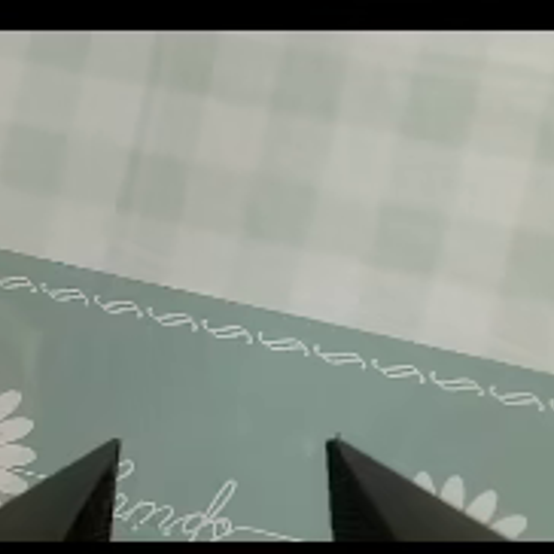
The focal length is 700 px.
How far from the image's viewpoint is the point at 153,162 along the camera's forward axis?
1.422 feet

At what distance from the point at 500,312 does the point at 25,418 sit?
29.6 cm

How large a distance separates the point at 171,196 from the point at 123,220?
1.34 inches

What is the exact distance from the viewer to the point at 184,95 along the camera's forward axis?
43.6 cm

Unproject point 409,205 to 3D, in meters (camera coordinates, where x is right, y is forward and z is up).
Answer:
(0.078, 0.428, 0.042)

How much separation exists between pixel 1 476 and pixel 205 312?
166mm

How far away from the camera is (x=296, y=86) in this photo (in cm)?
43.4

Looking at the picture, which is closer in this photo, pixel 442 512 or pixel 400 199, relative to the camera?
pixel 442 512

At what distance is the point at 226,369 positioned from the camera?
0.423 m

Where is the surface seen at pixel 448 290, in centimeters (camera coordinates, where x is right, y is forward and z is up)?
(10.1, 42.3, -0.8)

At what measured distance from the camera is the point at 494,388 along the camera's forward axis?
16.50 inches

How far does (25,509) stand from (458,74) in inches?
14.71

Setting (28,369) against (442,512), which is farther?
(28,369)

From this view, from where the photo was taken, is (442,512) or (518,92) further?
(518,92)

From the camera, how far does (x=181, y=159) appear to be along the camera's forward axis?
0.433 m

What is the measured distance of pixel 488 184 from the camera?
0.428 metres

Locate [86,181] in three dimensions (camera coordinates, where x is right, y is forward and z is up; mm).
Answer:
(-119, 434, 60)

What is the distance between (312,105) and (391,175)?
6.4cm

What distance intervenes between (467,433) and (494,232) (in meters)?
0.119

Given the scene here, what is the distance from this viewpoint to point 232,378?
42.3cm

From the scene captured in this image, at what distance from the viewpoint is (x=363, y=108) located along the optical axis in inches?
17.03
